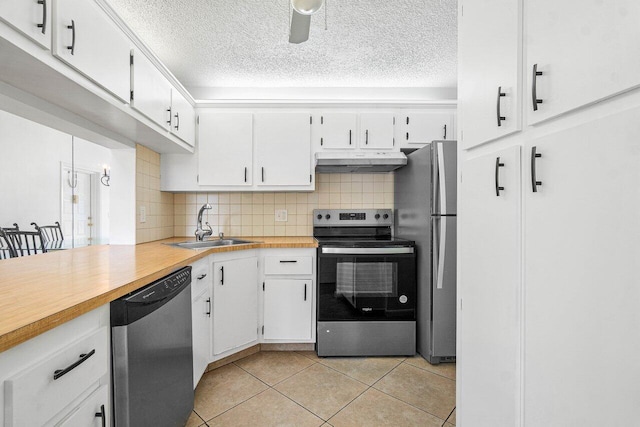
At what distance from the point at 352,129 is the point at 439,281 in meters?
1.52

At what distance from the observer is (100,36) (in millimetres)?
1354

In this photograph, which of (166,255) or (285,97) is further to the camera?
(285,97)

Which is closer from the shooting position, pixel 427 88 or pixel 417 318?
pixel 417 318

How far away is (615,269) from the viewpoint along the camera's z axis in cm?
61

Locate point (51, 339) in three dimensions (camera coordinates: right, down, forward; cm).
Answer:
(-67, 31, 73)

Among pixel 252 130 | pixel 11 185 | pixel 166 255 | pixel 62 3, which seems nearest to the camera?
pixel 62 3

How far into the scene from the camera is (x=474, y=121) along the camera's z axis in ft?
3.69

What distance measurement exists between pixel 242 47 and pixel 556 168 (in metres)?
2.26

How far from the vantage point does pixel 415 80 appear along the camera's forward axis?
2.86 meters

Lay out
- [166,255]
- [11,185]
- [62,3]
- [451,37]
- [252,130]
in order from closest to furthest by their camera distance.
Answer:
[62,3] → [166,255] → [451,37] → [252,130] → [11,185]

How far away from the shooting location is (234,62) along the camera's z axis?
8.20ft

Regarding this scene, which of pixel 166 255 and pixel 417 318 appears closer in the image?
pixel 166 255

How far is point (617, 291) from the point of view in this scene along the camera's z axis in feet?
1.99

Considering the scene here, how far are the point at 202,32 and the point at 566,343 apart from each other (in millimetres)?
2540

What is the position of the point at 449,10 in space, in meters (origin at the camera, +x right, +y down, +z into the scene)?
(0.82, -1.29, 1.87)

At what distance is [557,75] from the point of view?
2.43ft

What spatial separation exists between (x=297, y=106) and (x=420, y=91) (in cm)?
130

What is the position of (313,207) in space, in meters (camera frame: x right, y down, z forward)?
(-0.07, -0.06, 3.01)

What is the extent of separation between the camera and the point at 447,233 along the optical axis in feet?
7.11

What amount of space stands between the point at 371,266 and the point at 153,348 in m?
1.58

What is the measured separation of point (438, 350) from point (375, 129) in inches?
75.6

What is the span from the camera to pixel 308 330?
94.4 inches
